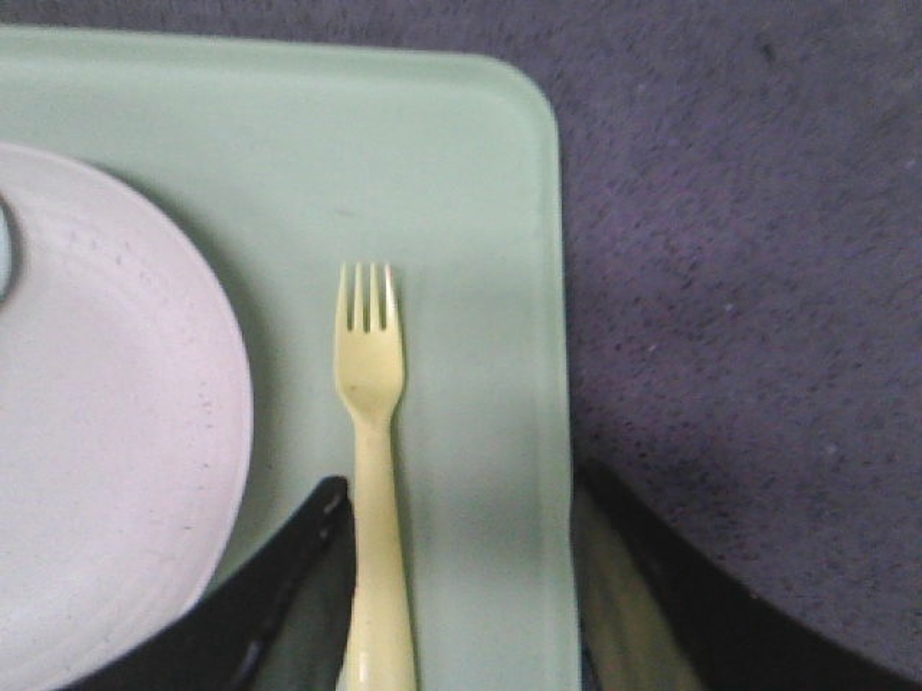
Compute the distance between the fingertips and the tray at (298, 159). (Unit: cm) Just the number.
20.1
Fingers closer to the yellow fork or the plate at (126, 409)?
yellow fork
